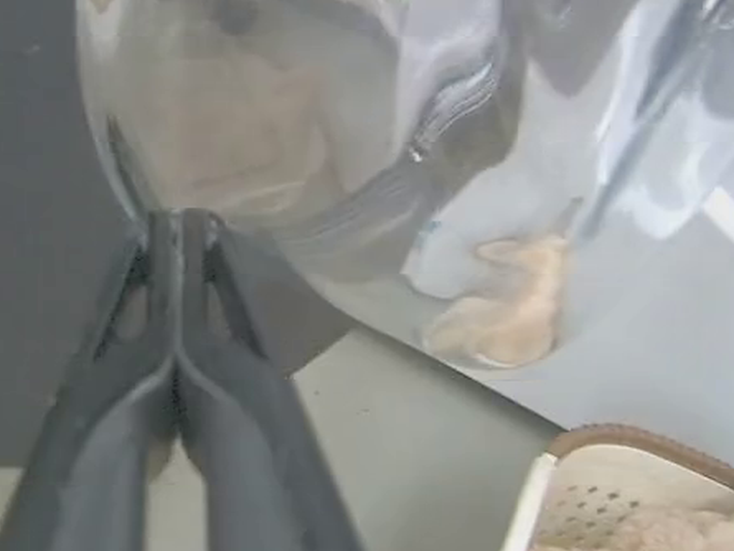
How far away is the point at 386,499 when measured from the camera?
0.65 m

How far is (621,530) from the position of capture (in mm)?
537

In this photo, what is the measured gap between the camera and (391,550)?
609 millimetres

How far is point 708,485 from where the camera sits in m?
0.55

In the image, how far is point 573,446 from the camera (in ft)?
1.73

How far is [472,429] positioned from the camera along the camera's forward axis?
711mm

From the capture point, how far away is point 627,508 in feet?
1.82

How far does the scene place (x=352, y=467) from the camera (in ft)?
2.15
